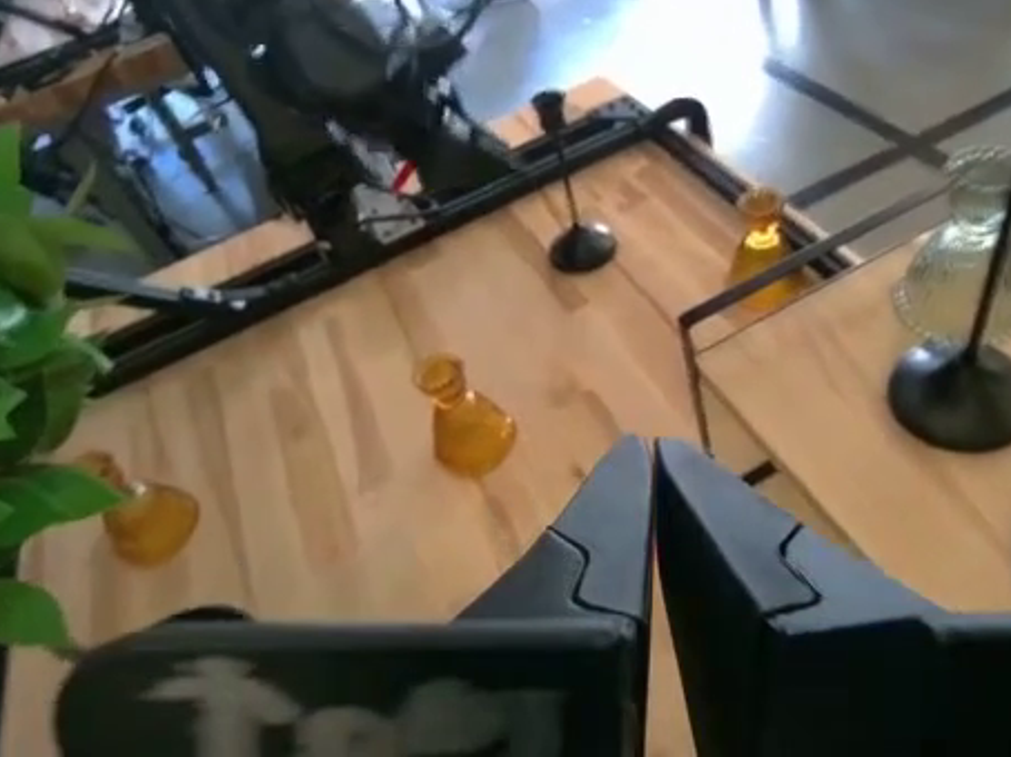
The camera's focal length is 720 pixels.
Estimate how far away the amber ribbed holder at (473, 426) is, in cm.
57.0
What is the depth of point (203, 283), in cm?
83.9
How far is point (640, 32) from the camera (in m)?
2.94
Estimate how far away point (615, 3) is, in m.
3.19
